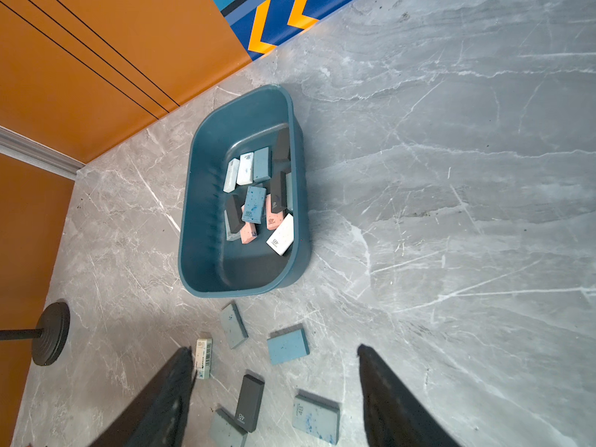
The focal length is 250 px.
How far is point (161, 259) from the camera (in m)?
0.428
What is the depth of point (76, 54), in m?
0.459
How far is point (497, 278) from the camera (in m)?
0.212
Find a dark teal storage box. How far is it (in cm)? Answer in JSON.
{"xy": [224, 269], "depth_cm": 35.0}
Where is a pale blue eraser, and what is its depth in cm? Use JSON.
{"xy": [316, 418], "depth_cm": 24.0}
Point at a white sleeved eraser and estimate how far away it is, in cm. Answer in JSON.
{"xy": [231, 174], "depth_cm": 37.4}
